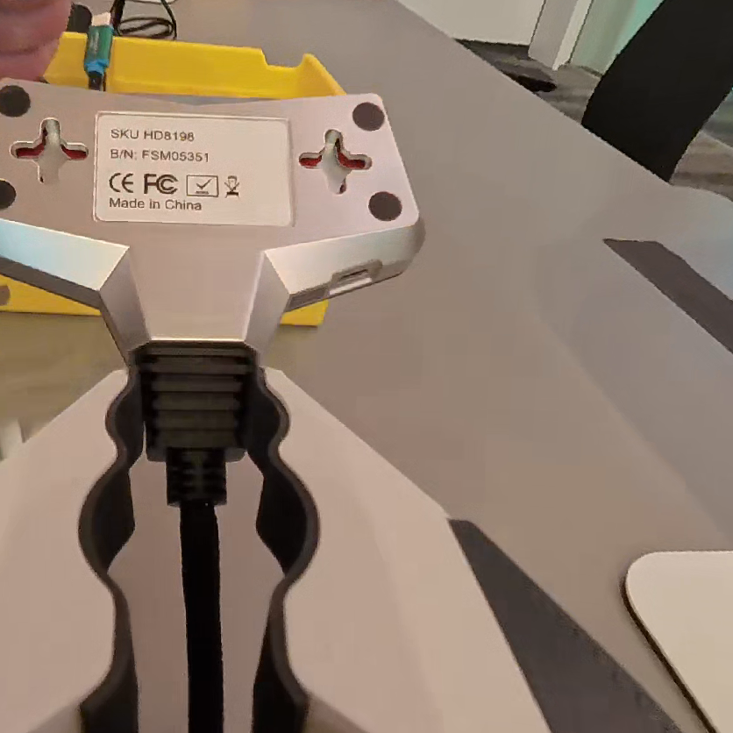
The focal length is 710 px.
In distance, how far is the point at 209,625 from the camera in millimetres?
133

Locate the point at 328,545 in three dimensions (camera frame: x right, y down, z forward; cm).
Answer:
(-0.6, 2.3, 8.8)

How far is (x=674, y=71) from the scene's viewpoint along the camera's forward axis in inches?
48.73

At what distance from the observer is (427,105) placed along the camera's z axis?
36.53 inches

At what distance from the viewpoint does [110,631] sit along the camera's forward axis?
0.228ft

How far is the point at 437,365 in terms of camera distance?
0.409 metres

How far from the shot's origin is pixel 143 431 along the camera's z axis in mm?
125

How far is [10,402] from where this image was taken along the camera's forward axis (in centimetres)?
29.7

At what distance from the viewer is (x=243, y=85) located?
0.515 meters

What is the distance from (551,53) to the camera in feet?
17.207
